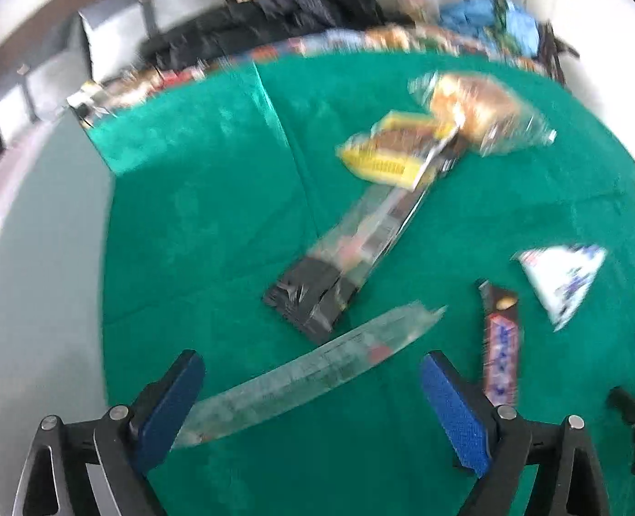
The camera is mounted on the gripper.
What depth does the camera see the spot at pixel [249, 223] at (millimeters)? about 179 millimeters
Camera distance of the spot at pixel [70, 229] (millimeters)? about 142 millimeters
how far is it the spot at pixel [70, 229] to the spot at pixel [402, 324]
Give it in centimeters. about 22.3 centimeters
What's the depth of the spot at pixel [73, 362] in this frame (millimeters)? about 108 millimeters
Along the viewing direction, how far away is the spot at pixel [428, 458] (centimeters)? about 10.5 centimeters
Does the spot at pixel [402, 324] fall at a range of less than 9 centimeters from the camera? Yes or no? no
